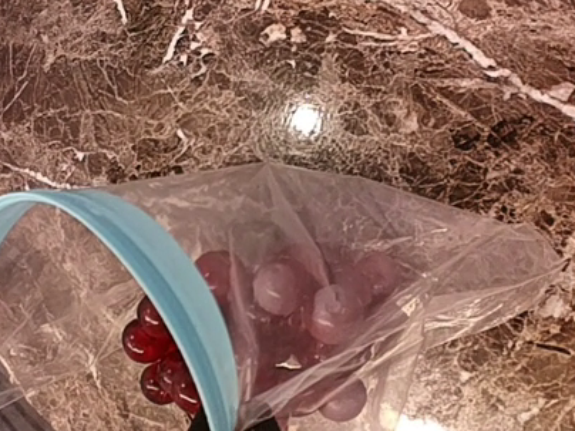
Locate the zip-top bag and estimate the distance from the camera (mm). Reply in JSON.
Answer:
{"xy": [389, 245], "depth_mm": 222}

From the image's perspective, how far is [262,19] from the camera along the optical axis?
0.865 ft

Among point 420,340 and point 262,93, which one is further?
point 262,93

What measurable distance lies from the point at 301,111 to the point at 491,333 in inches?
5.76

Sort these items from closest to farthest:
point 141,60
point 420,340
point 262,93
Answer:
1. point 420,340
2. point 262,93
3. point 141,60

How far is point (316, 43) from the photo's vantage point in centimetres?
24.9

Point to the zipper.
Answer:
(164,261)

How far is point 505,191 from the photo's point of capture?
0.207 m

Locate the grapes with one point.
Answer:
(282, 317)

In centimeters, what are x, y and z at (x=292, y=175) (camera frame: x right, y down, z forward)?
(0.3, -2.0, 25.1)

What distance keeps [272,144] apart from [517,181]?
0.417ft

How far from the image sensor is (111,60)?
0.316 m

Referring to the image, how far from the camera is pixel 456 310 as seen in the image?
8.35 inches

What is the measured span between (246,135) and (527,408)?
0.203m

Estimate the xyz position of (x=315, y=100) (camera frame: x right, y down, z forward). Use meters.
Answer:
(0.015, -0.060, 0.249)

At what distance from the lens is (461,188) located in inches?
8.51

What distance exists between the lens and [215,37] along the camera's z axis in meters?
0.277

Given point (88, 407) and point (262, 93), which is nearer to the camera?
point (262, 93)

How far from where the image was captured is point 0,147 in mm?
378

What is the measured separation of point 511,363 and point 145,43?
28.8cm
